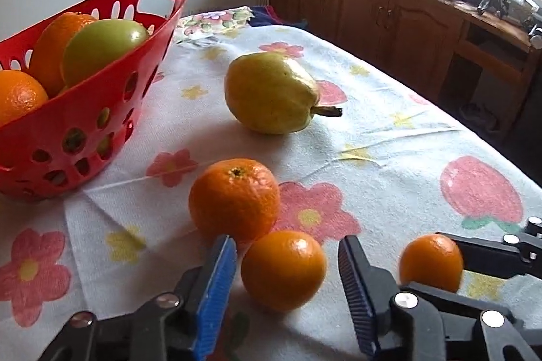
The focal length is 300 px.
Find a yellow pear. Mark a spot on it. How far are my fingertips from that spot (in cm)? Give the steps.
Where the fingertips would meet: pixel (288, 244), depth ≈ 13.1 cm
Yellow pear: pixel (271, 94), depth ≈ 18.6 cm
Forward = object depth - fingertip depth = 18.6 - 13.1 = 5.5 cm
Right of the fingertips ≈ -1.1 cm
Down from the fingertips ≈ -8.0 cm
Distance = √(forward² + right² + down²) = √(5.5² + (-1.1)² + (-8.0)²) = 9.8 cm
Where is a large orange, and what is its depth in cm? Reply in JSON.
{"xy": [236, 198], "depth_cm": 13.0}
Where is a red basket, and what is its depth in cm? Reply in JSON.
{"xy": [43, 154], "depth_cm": 11.1}
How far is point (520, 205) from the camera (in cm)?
18.4
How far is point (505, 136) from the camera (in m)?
0.597
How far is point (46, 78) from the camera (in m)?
0.162
